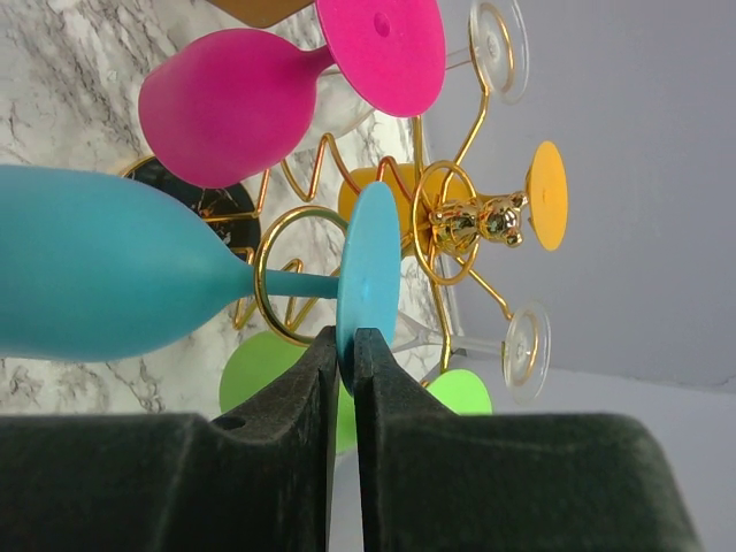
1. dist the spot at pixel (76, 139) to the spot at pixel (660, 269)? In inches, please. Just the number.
26.9
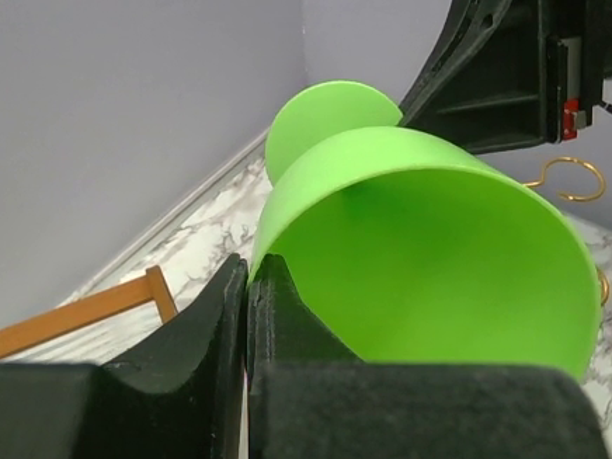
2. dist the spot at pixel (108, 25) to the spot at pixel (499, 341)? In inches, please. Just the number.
24.5
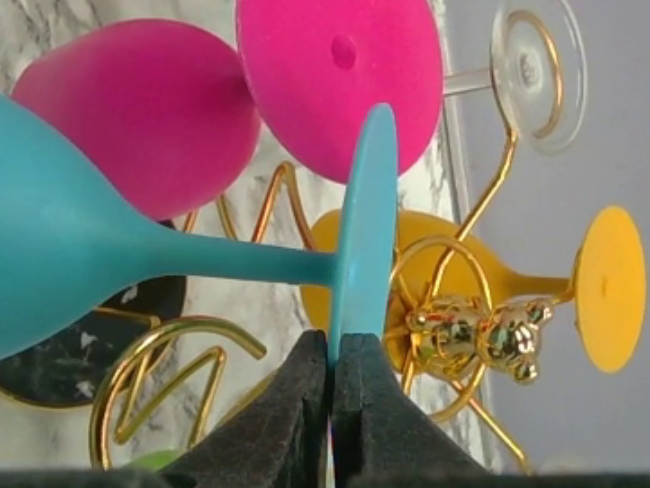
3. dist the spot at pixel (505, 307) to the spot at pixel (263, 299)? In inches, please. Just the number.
14.2
